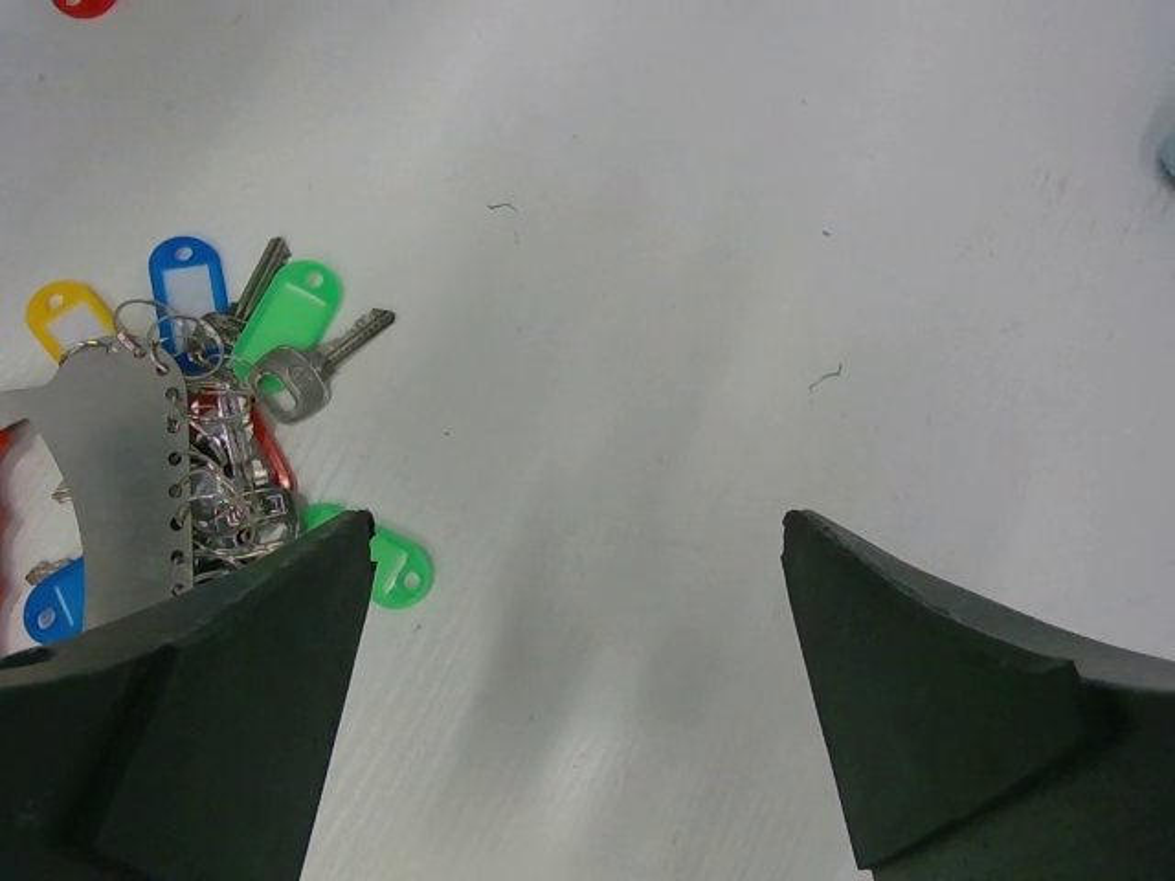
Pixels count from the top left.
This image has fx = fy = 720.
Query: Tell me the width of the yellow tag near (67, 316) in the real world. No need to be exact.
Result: The yellow tag near (67, 316): about 2 cm.
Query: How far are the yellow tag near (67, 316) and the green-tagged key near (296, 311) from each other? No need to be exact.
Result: Roughly 7 cm.
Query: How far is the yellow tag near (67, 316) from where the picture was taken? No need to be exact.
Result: Around 23 cm.
